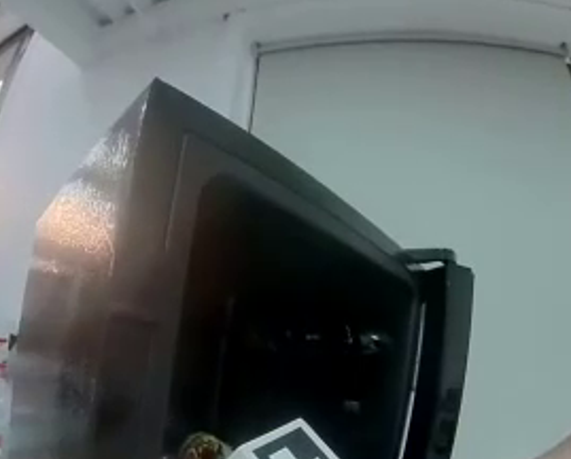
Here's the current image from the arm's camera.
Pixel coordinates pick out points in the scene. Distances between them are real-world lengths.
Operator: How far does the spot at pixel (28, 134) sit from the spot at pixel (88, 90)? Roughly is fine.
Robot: 0.7 m
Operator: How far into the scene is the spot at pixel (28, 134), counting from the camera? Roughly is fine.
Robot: 2.3 m
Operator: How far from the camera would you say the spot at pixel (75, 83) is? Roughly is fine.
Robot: 2.3 m
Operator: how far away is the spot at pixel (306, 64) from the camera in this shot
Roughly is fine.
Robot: 2.2 m
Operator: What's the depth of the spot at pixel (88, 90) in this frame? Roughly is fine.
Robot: 2.2 m
